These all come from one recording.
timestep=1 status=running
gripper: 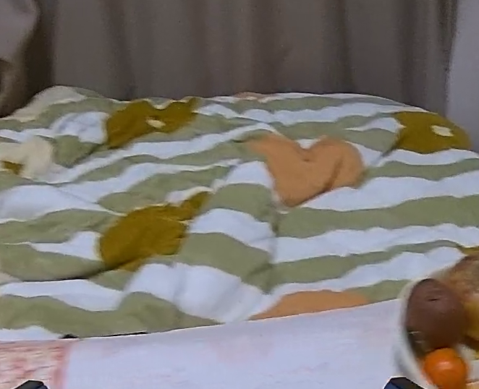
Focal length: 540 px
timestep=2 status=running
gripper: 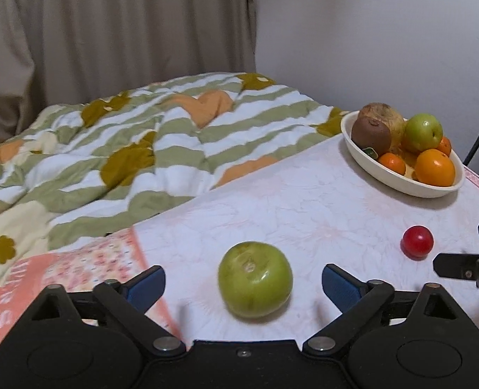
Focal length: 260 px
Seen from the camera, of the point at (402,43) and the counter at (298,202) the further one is the point at (402,43).
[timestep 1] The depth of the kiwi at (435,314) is 36.0 cm.
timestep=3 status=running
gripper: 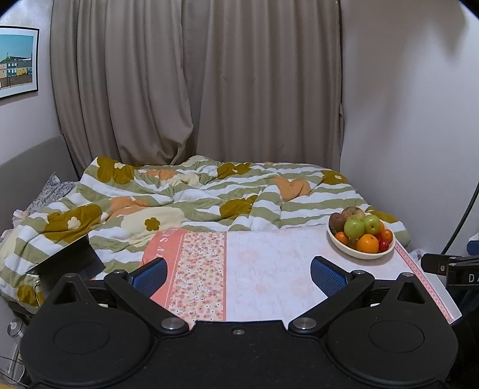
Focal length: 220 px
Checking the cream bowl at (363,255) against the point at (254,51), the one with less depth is the cream bowl at (363,255).
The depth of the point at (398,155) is 91.9 cm.
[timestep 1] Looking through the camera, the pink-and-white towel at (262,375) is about 38.7 cm away.
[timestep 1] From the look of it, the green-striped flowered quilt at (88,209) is 89.4 cm from the camera.
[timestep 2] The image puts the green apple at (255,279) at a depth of 15.4 cm.
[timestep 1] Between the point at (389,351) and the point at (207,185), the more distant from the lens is the point at (207,185).
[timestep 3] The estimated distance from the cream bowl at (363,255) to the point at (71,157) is 193.2 cm.
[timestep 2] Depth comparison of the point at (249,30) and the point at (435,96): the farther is the point at (249,30).
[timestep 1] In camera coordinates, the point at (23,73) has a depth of 132.3 cm.
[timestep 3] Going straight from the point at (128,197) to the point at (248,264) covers 80.7 cm.
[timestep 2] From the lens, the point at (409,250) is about 20.6 cm away.
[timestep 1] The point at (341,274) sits 76.5 cm from the camera.
